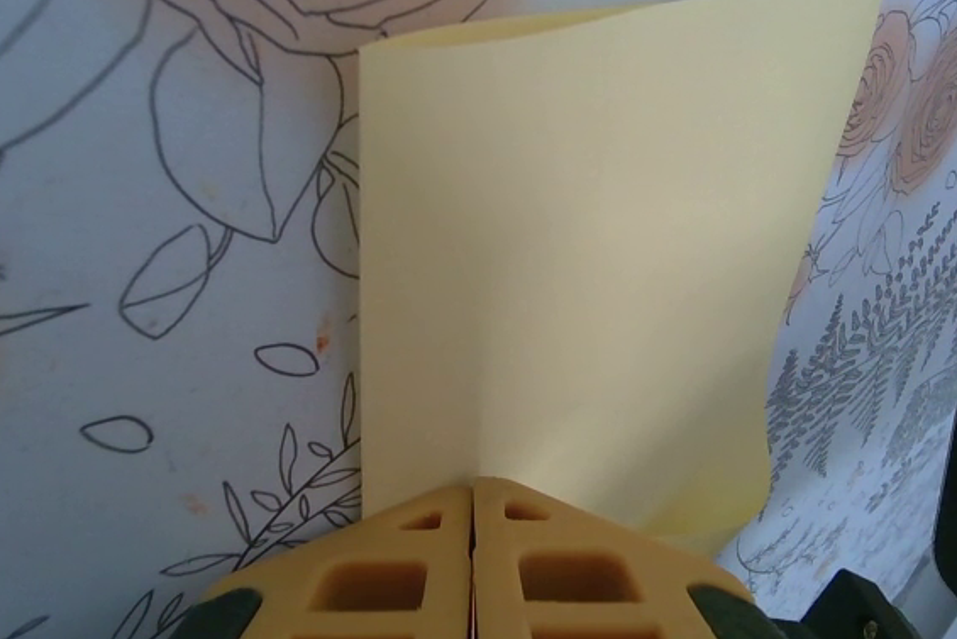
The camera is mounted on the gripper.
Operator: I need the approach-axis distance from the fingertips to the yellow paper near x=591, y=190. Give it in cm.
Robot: 0.8 centimetres
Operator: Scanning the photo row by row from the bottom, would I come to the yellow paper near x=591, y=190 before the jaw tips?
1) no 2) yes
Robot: 1
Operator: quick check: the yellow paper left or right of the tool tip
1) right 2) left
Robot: 1
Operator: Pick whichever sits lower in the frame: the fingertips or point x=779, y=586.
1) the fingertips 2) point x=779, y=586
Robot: 2
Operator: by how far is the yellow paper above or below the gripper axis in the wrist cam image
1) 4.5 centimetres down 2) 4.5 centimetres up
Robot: 2
